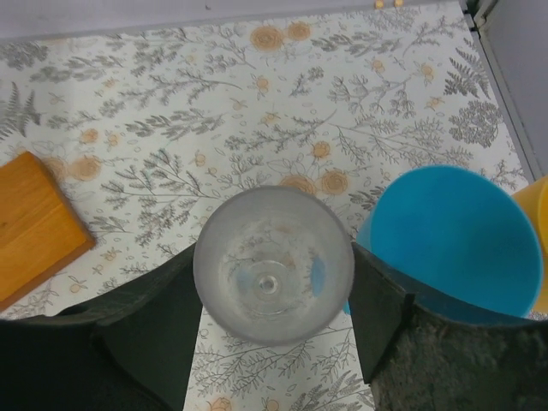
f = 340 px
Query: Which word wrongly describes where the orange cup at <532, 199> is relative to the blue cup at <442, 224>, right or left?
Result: left
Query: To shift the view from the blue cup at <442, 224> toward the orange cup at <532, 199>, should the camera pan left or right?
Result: right
